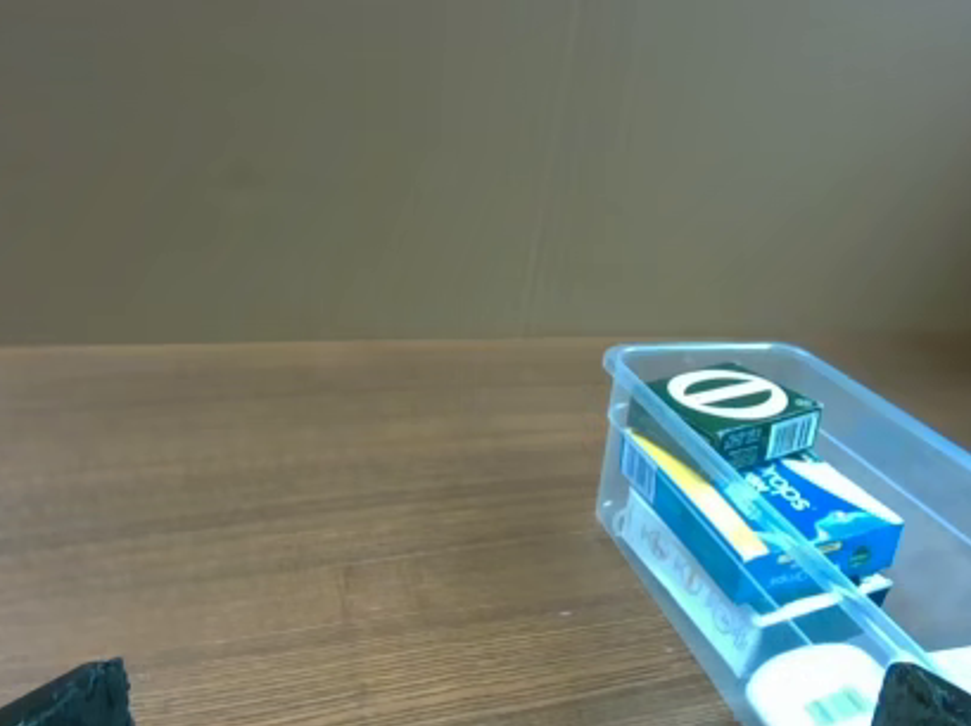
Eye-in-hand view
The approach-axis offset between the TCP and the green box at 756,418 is 24.5 centimetres.
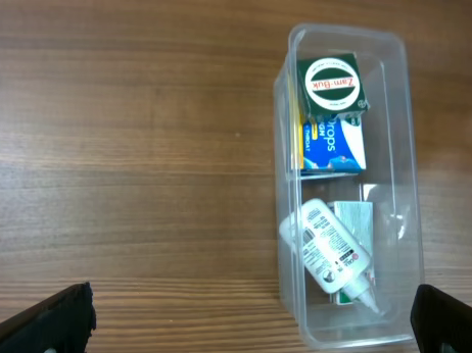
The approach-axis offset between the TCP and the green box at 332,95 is 26.1 centimetres.
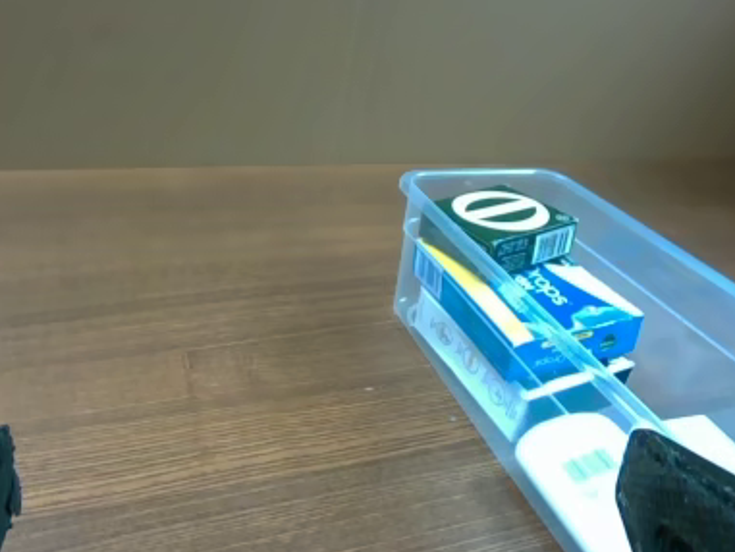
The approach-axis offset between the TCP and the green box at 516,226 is 25.0 centimetres.
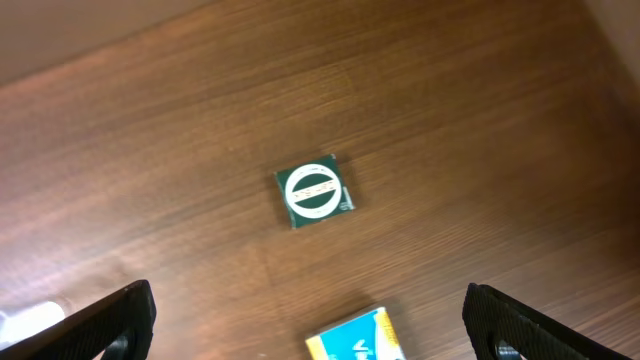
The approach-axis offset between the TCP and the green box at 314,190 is 22.6 centimetres.
